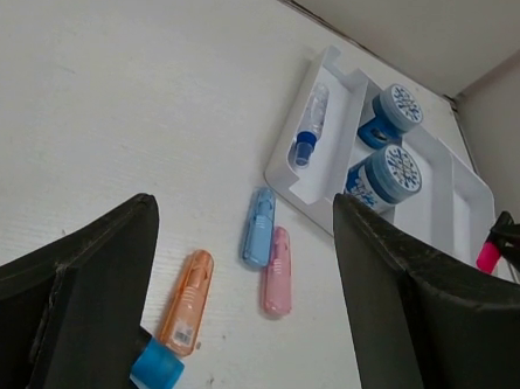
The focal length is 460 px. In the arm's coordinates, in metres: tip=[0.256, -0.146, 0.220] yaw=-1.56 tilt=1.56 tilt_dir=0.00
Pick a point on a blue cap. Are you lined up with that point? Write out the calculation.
Blue cap: pixel (158, 368)
Spot straight below the gripper: (51, 347)
Error right in the image ≈ 0.068 m
Error up in the image ≈ -0.006 m
Image right, in the arm's axes = (cos(yaw), sin(yaw)) = (cos(-1.56), sin(-1.56)) = (0.011, -1.000)
Image up, in the arm's axes = (-sin(yaw), cos(yaw)) = (1.000, 0.011)
Move = error right × image right + error up × image up = 0.068 × (0.011, -1.000) + (-0.006) × (1.000, 0.011) = (-0.005, -0.068) m
Target = tip + move = (0.256, -0.146) + (-0.005, -0.068) = (0.251, -0.214) m
Distance to move = √((-0.005)² + (-0.068)²) = 0.068 m
Lined up (within 0.02 m)? 0.068 ≥ 0.02, so no
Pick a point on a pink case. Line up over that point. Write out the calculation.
Pink case: pixel (277, 279)
Spot straight below the gripper: (51, 347)
Error right in the image ≈ 0.173 m
Error up in the image ≈ 0.082 m
Image right, in the arm's axes = (cos(yaw), sin(yaw)) = (cos(-1.56), sin(-1.56)) = (0.011, -1.000)
Image up, in the arm's axes = (-sin(yaw), cos(yaw)) = (1.000, 0.011)
Move = error right × image right + error up × image up = 0.173 × (0.011, -1.000) + 0.082 × (1.000, 0.011) = (0.084, -0.172) m
Target = tip + move = (0.256, -0.146) + (0.084, -0.172) = (0.340, -0.318) m
Distance to move = √(0.084² + (-0.172)²) = 0.191 m
Already lined up (within 0.02 m)? 0.191 ≥ 0.02, so no
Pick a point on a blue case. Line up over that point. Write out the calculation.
Blue case: pixel (256, 245)
Spot straight below the gripper: (51, 347)
Error right in the image ≈ 0.149 m
Error up in the image ≈ 0.107 m
Image right, in the arm's axes = (cos(yaw), sin(yaw)) = (cos(-1.56), sin(-1.56)) = (0.011, -1.000)
Image up, in the arm's axes = (-sin(yaw), cos(yaw)) = (1.000, 0.011)
Move = error right × image right + error up × image up = 0.149 × (0.011, -1.000) + 0.107 × (1.000, 0.011) = (0.109, -0.148) m
Target = tip + move = (0.256, -0.146) + (0.109, -0.148) = (0.365, -0.294) m
Distance to move = √(0.109² + (-0.148)²) = 0.184 m
Already lined up (within 0.02 m)? 0.184 ≥ 0.02, so no
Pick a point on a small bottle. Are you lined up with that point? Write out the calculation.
Small bottle: pixel (311, 125)
Spot straight below the gripper: (51, 347)
Error right in the image ≈ 0.212 m
Error up in the image ≈ 0.270 m
Image right, in the arm's axes = (cos(yaw), sin(yaw)) = (cos(-1.56), sin(-1.56)) = (0.011, -1.000)
Image up, in the arm's axes = (-sin(yaw), cos(yaw)) = (1.000, 0.011)
Move = error right × image right + error up × image up = 0.212 × (0.011, -1.000) + 0.270 × (1.000, 0.011) = (0.272, -0.209) m
Target = tip + move = (0.256, -0.146) + (0.272, -0.209) = (0.528, -0.355) m
Distance to move = √(0.272² + (-0.209)²) = 0.343 m
Lined up (within 0.02 m)? 0.343 ≥ 0.02, so no
